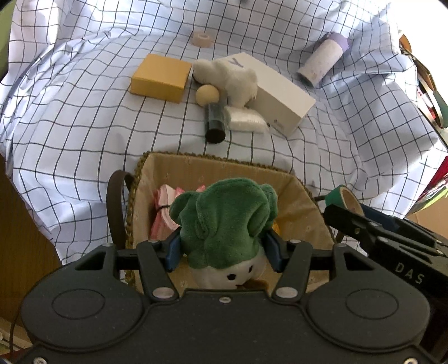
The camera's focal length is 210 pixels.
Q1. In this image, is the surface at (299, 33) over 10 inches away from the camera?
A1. Yep.

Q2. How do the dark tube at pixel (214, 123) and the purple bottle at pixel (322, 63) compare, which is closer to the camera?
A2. The dark tube.

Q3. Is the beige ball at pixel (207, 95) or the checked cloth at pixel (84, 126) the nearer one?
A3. The checked cloth.

